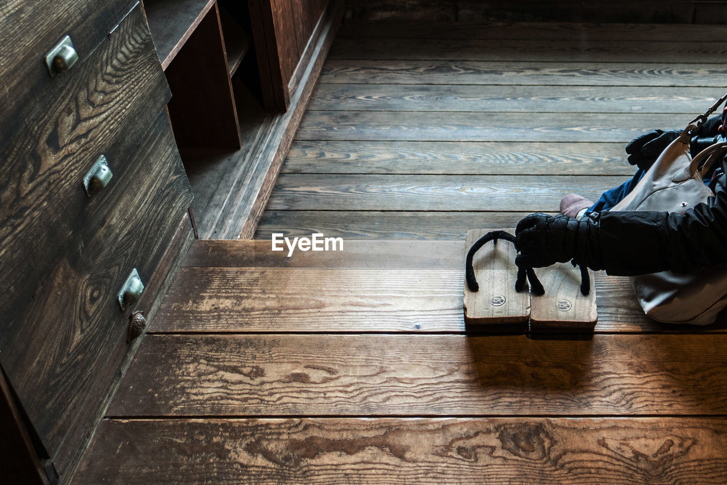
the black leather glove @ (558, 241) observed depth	180.0 cm.
